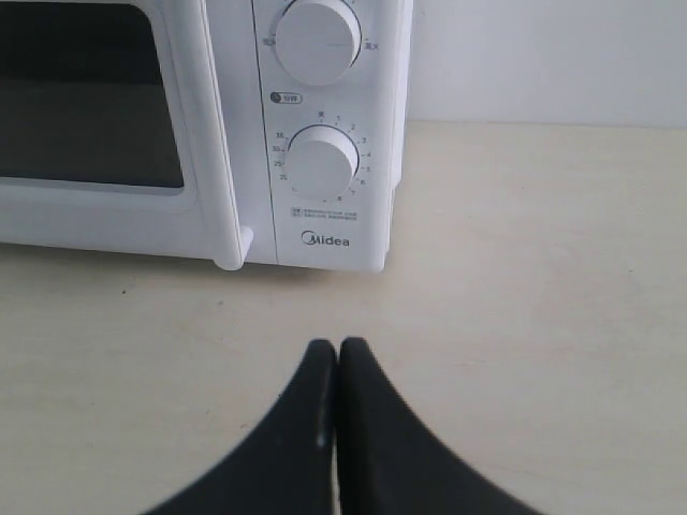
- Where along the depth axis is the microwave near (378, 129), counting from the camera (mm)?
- 320mm.
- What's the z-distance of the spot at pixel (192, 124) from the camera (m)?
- 0.306m.
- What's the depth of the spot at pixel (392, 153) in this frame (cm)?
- 34.1cm.
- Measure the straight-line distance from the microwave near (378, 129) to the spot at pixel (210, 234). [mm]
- 131mm.
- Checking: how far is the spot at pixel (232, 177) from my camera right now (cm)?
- 35.7cm.
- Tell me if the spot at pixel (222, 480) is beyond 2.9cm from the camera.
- Yes.
